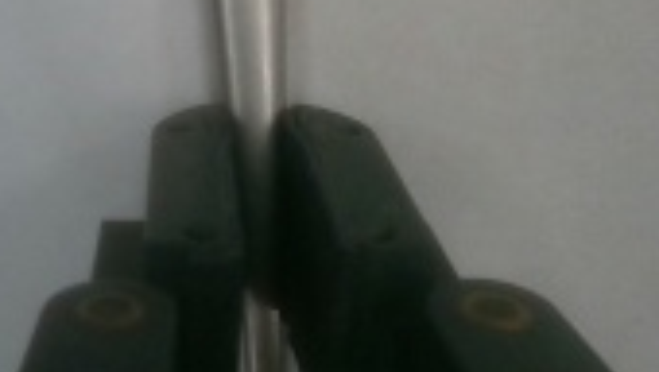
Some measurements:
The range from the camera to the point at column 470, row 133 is 12 cm.
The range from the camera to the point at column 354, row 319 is 7 cm.
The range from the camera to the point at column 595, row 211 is 12 cm.
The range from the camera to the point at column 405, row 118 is 11 cm.
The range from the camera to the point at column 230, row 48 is 10 cm.
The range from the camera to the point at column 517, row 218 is 12 cm.
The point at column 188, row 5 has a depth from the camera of 10 cm.
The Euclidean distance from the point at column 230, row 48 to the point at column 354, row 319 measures 4 cm.
